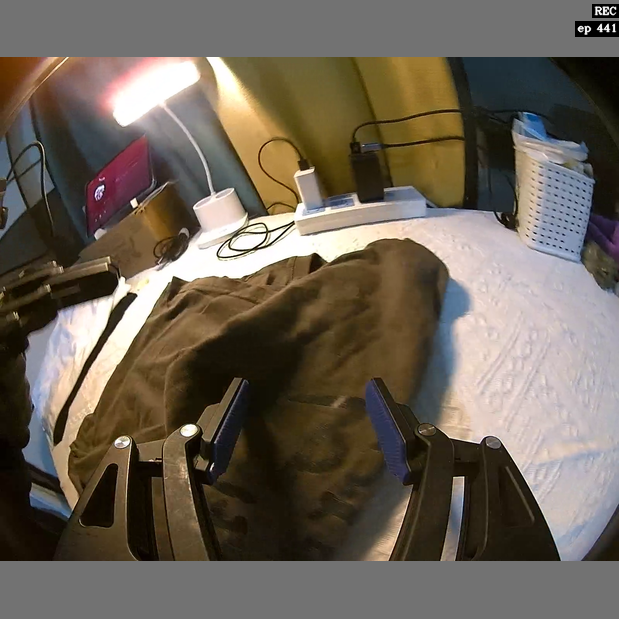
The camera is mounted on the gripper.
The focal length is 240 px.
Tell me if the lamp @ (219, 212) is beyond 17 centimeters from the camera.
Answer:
Yes.
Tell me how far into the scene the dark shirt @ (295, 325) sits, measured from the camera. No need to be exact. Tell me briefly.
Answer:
It's roughly 16 centimeters from the lens.
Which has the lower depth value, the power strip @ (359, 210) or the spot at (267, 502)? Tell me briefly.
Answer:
The spot at (267, 502) is closer.
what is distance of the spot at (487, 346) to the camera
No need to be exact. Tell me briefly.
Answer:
Roughly 14 centimeters.
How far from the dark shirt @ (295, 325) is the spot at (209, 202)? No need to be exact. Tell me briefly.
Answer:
My estimate is 36 centimeters.
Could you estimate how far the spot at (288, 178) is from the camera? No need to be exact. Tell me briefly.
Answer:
Its depth is about 34 centimeters.
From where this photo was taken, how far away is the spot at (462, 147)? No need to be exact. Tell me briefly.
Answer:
About 19 centimeters from the camera.
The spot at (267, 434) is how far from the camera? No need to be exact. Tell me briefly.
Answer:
Its depth is about 12 centimeters.
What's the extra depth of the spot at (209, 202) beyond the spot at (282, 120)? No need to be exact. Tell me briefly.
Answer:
The spot at (209, 202) is farther by 14 centimeters.
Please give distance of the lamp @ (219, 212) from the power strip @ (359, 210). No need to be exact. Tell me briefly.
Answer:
Looks like 27 centimeters.
